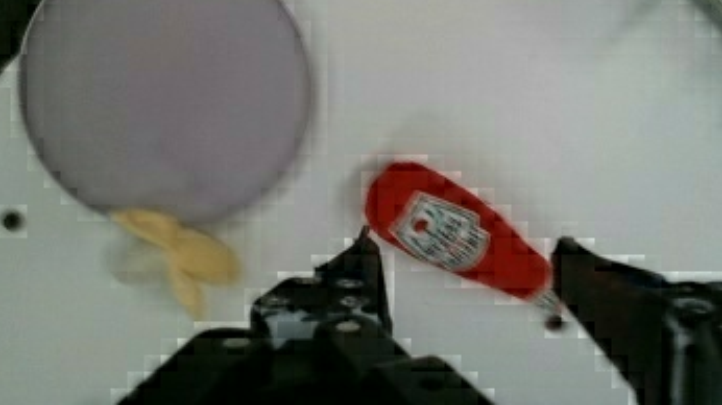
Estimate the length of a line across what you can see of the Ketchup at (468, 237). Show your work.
Actual size ~ 6.7 cm
Edge pixels: (451, 272), (486, 202)
Size in pixels = sqrt((486 - 451)**2 + (272 - 202)**2) = 78 px
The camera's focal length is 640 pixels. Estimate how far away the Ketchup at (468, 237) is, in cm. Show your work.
Distance = focal length * actual size / size in pixels = 640 * 6.7 / 78 = 55.0 cm
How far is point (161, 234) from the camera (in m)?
0.533
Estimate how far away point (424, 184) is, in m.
0.557
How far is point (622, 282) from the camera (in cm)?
14.5
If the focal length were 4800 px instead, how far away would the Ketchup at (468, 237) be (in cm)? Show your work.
Distance = focal length * actual size / size in pixels = 4800 * 6.7 / 78 = 412.3 cm
